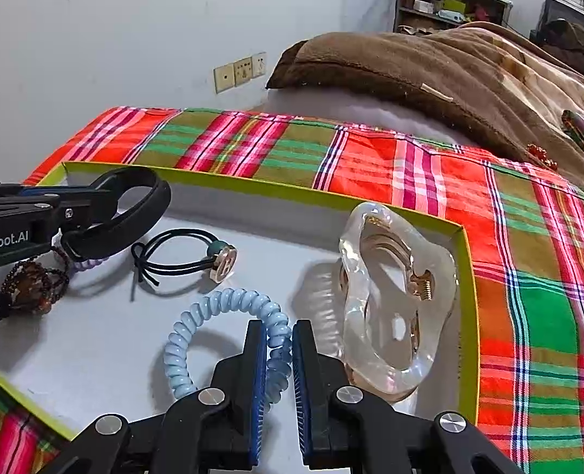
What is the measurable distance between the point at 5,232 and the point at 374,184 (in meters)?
0.209

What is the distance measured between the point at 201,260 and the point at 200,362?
0.058 meters

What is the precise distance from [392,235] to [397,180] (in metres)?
0.088

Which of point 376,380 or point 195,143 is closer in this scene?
point 376,380

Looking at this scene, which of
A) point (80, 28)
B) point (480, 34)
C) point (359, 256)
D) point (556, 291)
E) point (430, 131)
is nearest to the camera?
point (359, 256)

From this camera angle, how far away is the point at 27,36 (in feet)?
1.535

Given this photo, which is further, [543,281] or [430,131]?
[430,131]

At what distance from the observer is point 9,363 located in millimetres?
128

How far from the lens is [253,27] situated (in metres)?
1.011

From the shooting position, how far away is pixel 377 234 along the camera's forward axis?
0.500 ft

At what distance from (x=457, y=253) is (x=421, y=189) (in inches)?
3.12

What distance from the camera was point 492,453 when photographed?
0.166 feet

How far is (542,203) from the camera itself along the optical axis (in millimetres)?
227

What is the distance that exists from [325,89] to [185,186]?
258 mm

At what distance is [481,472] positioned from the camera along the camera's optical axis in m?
0.049

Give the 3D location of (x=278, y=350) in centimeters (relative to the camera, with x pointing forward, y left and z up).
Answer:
(12.1, 0.5, -4.3)

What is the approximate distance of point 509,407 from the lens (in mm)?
122

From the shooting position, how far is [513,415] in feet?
0.391

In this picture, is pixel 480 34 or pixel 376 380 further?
pixel 480 34

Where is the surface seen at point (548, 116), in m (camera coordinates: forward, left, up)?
(0.475, -0.504, 0.240)

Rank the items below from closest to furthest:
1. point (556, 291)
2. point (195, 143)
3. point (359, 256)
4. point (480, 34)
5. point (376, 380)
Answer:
point (376, 380) → point (359, 256) → point (556, 291) → point (195, 143) → point (480, 34)

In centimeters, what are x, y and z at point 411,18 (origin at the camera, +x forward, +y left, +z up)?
(175.7, -80.6, 145.2)

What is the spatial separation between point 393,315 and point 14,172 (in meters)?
0.885
